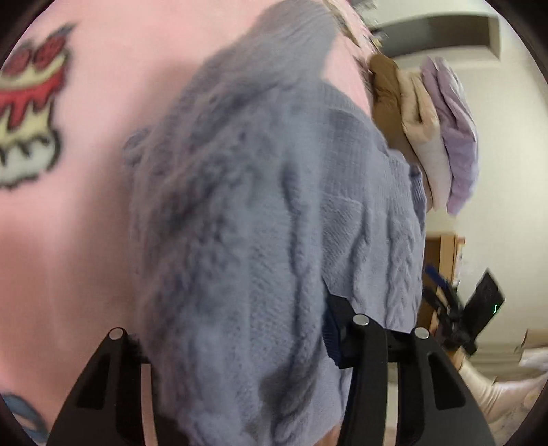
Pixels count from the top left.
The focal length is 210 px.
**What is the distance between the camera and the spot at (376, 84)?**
325 millimeters

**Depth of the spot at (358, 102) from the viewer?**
302 millimeters

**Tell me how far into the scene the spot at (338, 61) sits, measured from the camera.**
263 millimeters

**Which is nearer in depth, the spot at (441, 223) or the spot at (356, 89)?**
the spot at (356, 89)

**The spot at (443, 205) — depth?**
534 millimeters

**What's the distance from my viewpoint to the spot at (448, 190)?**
434 millimeters

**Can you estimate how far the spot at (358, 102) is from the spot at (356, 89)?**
32 millimeters

